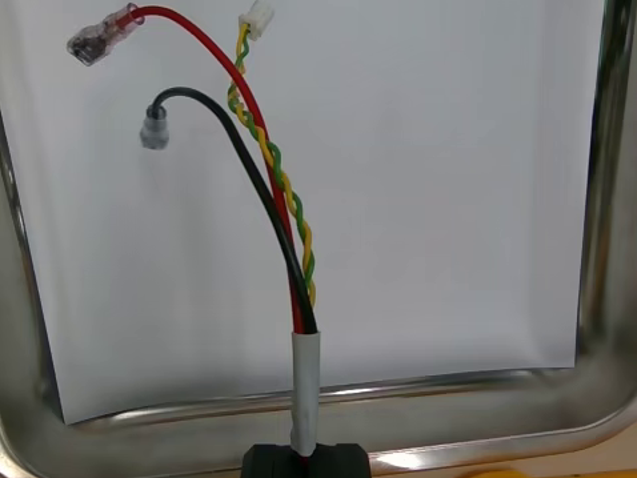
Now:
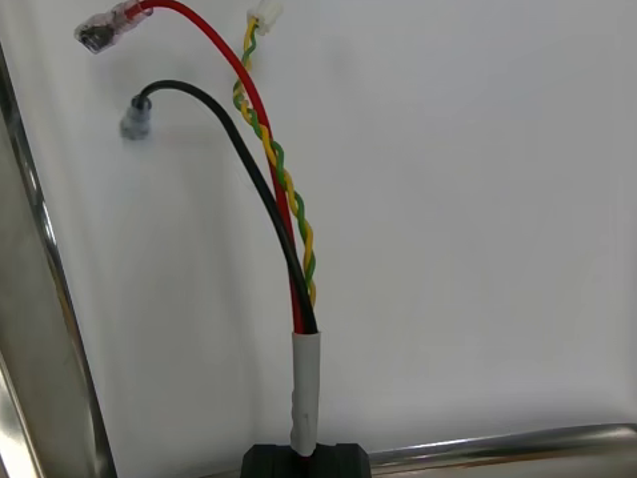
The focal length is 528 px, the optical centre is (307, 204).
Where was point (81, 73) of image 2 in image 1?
[46, 20]
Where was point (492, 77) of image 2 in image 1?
[405, 43]
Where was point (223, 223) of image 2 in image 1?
[168, 162]
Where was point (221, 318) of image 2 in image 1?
[164, 252]
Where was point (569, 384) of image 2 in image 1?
[479, 328]
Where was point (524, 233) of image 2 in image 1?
[435, 185]
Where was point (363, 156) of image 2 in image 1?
[293, 107]
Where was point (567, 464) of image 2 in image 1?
[474, 399]
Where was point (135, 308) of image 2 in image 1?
[85, 238]
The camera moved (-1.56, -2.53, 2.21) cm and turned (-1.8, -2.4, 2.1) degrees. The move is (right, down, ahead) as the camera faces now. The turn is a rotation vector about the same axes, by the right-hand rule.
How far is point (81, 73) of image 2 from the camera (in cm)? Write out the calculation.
In image 1: (46, 20)
Lens distortion: small
Corrected for the turn = (46, 20) rotated by (1.8, 2.4, -2.1) degrees = (64, 14)
Shift in y = 14 - 73 = -59 px
Pixels from centre = 14 - 204 = -190 px
Depth = (focal length × move down - pixels from centre × move ahead) / shift = (528 × (-2.53) - (-190) × 2.21) / (-59) = (-1335.84 - (-419.9)) / (-59) = -915.94 / (-59) = 15.5 cm
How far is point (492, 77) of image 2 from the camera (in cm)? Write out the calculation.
In image 1: (405, 43)
Lens distortion: small
Corrected for the turn = (405, 43) rotated by (1.8, 2.4, -2.1) degrees = (423, 19)
Shift in x = 423 - 492 = -69 px
Pixels from centre = 423 - 307 = 116 px
Depth = (focal length × move right - pixels from centre × move ahead) / shift = (528 × (-1.56) - 116 × 2.21) / (-69) = (-823.68 - 256.36) / (-69) = -1080.04 / (-69) = 15.7 cm
